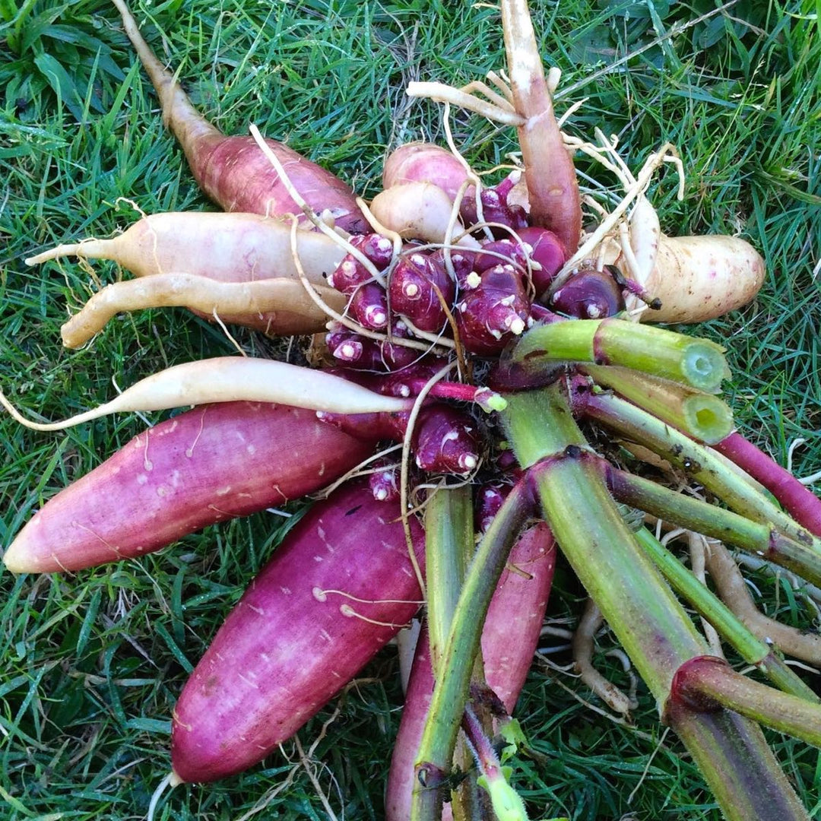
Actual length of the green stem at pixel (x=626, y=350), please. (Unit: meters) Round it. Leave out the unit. 0.09
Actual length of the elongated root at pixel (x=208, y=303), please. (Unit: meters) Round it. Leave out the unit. 0.15
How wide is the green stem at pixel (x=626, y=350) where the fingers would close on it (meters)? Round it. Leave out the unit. 0.02
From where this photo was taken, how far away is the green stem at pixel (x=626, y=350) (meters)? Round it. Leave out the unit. 0.59
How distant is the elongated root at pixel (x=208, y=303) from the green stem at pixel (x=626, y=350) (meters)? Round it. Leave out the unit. 0.24
